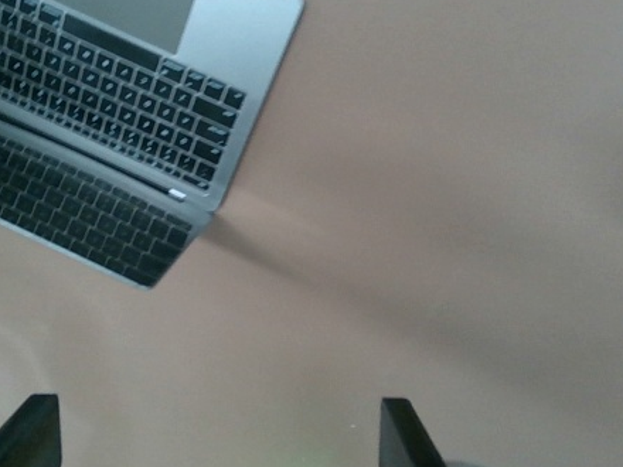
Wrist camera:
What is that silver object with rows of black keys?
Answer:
It is an open laptop.
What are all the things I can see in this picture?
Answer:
There is an open laptop on a tan surface, with two dark gripper fingers at the bottom edge.
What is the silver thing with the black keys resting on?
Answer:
a plain tan surface
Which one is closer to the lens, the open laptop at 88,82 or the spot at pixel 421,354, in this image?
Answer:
the open laptop at 88,82
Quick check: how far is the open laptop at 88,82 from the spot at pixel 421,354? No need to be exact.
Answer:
415 mm
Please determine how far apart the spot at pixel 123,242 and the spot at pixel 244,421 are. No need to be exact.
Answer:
256 mm
